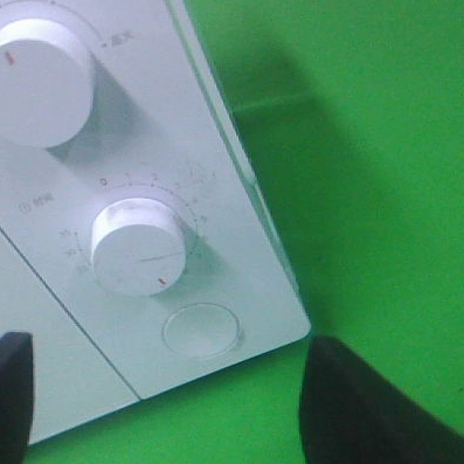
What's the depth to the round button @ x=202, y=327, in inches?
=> 10.3 in
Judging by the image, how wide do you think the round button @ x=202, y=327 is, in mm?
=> 34 mm
